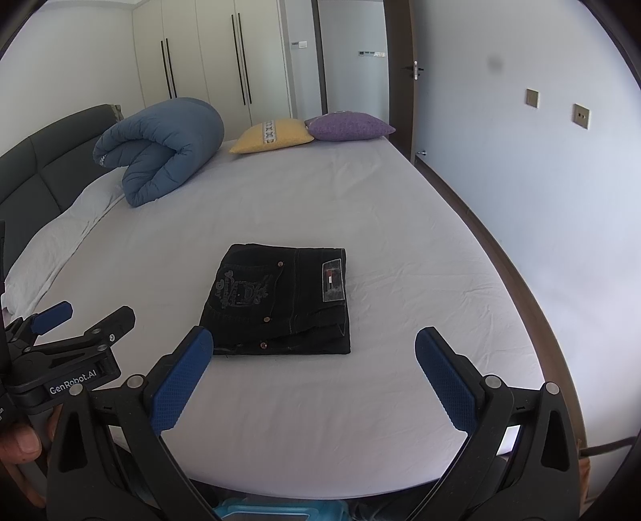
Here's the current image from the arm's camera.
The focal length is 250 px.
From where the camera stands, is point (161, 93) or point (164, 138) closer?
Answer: point (164, 138)
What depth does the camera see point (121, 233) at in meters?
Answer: approximately 0.633 m
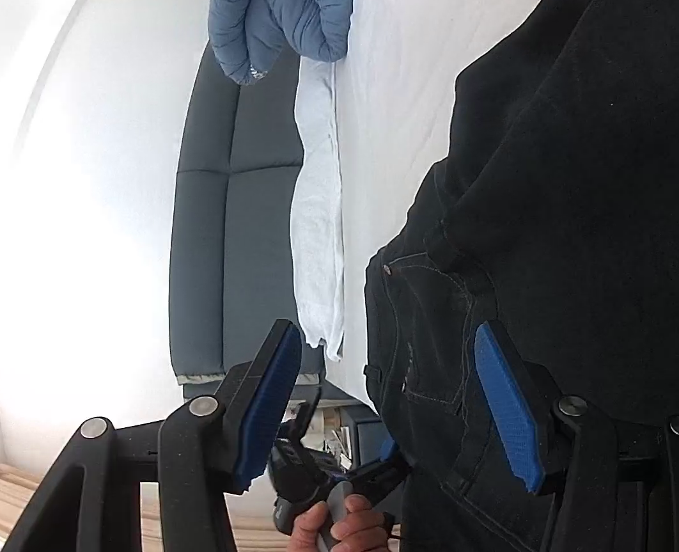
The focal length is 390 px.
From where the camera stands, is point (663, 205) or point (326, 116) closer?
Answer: point (663, 205)
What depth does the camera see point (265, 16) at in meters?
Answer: approximately 0.911 m
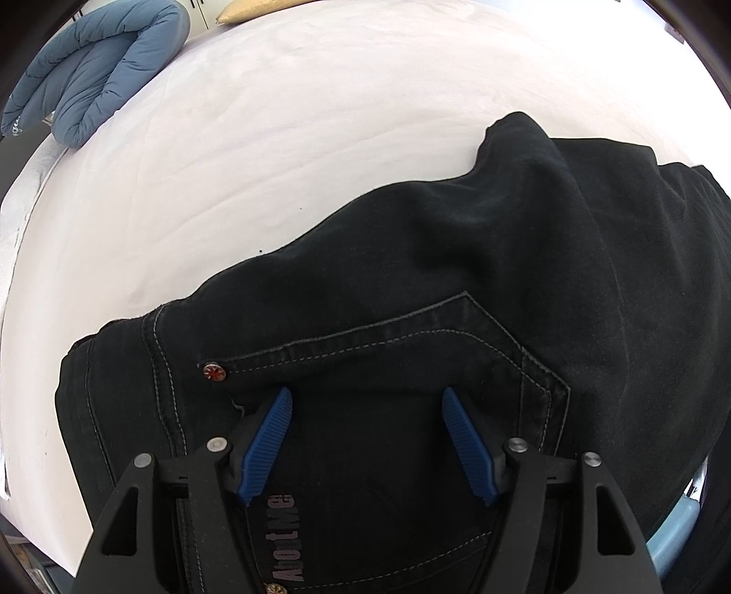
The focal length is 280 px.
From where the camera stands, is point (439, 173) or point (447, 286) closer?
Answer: point (447, 286)
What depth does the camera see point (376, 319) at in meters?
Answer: approximately 0.107 m
